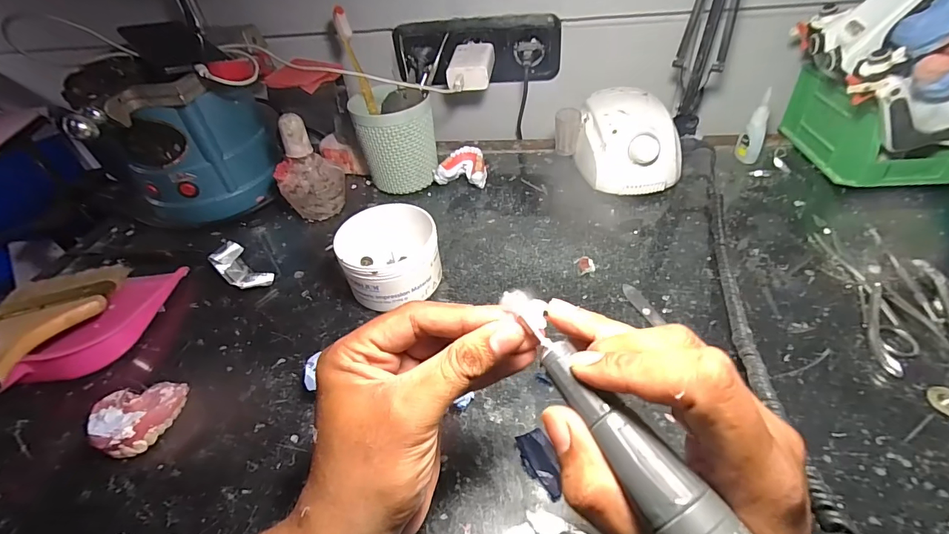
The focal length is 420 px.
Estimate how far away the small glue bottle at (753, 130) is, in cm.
50.4
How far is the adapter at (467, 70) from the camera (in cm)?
54.3
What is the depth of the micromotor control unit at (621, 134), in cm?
51.3
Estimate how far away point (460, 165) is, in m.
0.528
